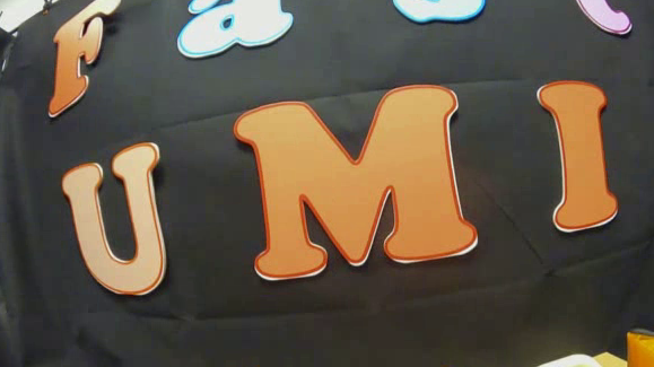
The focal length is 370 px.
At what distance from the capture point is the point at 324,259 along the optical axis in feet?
1.785

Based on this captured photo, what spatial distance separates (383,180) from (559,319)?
0.450 meters

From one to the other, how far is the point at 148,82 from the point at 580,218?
80.3cm

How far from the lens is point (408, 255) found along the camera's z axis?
1.761 feet

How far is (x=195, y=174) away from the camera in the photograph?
568 millimetres

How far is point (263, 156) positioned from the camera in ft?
1.826

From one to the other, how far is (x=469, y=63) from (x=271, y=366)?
67.4 cm

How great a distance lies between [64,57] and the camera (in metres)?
0.616

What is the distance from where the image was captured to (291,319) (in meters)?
0.545

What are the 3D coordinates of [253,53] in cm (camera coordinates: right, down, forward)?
(-12.7, -25.5, 57.8)

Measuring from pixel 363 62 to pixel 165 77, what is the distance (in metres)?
0.350

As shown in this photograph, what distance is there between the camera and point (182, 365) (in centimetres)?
56.6

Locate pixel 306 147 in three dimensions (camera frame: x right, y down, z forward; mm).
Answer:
(-32, -64, 554)

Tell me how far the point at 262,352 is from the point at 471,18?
747 mm

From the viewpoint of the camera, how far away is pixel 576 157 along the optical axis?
0.484 m

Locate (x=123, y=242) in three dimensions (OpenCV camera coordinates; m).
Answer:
(-0.377, 0.113, 0.584)

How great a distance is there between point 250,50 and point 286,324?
52.8 centimetres

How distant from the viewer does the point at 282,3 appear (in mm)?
582
